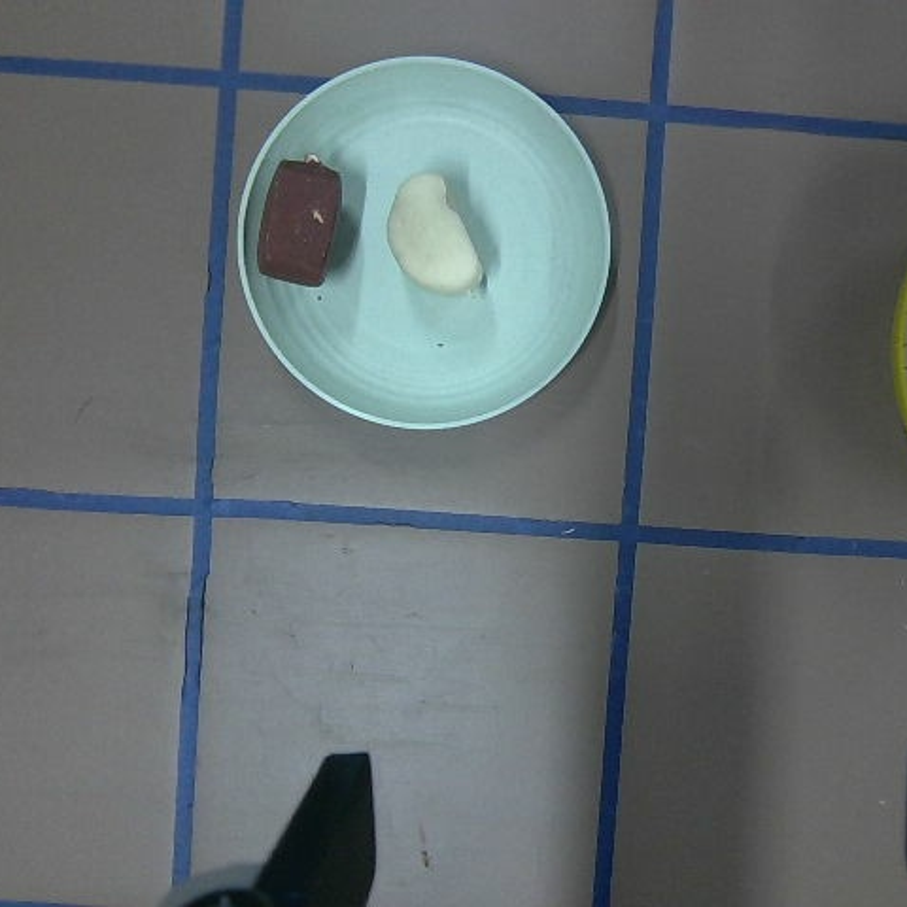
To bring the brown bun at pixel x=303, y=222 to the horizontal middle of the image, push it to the right.
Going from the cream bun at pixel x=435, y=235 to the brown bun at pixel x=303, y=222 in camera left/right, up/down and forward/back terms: 6.7 centimetres left, 0.6 centimetres up and 0.3 centimetres back.
